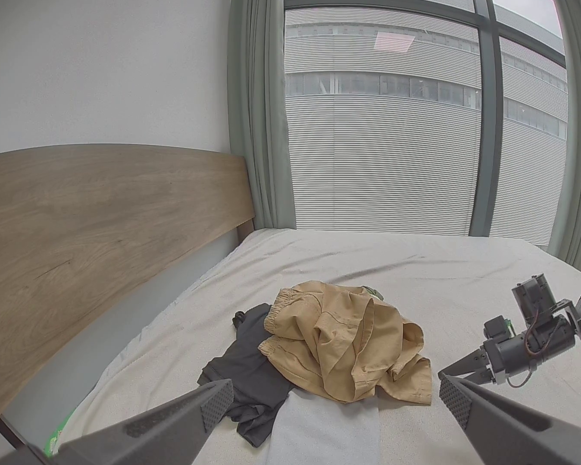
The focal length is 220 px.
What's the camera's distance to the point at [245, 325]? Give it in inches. 19.4
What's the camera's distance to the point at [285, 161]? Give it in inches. 53.3
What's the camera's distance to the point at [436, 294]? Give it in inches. 23.1
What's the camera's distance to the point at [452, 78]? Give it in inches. 45.3
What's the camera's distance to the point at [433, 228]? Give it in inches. 54.8
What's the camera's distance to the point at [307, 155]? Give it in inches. 57.6
